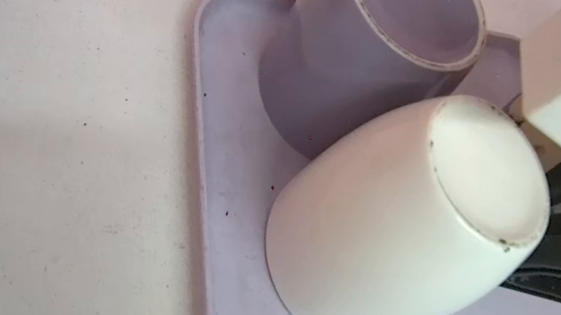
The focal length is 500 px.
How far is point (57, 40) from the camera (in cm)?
23.8
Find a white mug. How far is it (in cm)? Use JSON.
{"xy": [394, 227], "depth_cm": 17.4}
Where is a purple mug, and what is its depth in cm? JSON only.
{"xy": [379, 41], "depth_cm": 20.0}
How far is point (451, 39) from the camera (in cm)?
21.8
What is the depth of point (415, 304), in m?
0.181
